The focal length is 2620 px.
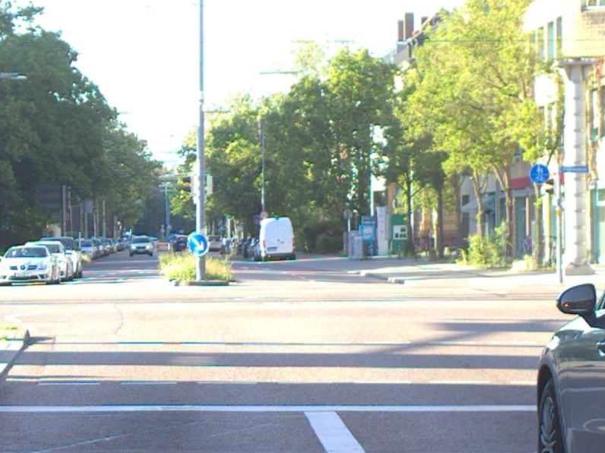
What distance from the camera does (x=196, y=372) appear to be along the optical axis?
2499 cm

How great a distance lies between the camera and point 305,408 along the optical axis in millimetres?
20838

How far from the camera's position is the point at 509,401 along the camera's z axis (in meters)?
21.7

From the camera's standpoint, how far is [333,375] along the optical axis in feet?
80.1

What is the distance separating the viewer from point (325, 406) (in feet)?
69.6

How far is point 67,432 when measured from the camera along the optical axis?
18508 mm

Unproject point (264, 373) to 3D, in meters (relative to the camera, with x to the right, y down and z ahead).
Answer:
(-0.36, 1.39, 24.90)

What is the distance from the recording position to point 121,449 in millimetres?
17159

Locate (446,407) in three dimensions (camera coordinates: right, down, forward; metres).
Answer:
(1.15, 1.45, 21.13)

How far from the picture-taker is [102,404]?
70.0ft

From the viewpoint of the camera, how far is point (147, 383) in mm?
23392
